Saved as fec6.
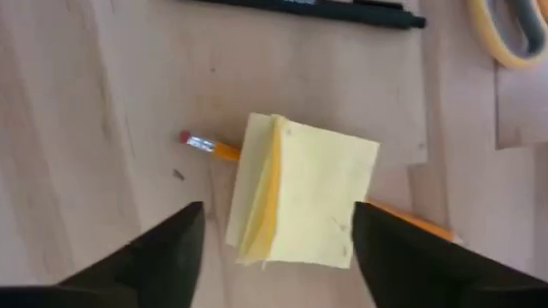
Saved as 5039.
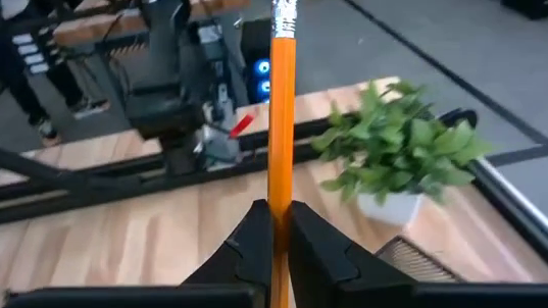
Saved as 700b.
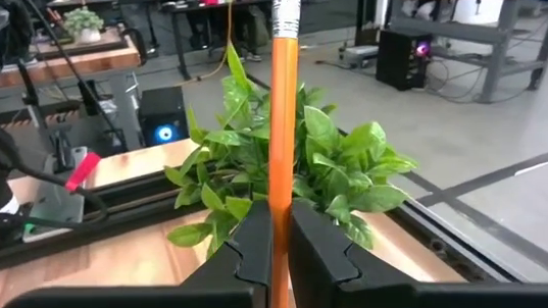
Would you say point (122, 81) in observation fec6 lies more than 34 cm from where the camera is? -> no
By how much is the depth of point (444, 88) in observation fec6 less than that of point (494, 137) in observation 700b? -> 205.2 cm
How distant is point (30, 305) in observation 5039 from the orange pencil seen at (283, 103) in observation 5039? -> about 7.6 cm
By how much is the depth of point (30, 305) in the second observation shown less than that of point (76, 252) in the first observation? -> 15.6 cm
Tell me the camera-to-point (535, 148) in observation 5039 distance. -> about 164.2 cm
